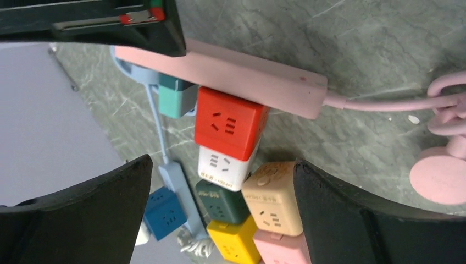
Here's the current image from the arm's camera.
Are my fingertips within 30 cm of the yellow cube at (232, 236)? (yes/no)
Yes.

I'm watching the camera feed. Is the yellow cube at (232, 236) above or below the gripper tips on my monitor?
Below.

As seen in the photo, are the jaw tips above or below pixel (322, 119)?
Below.

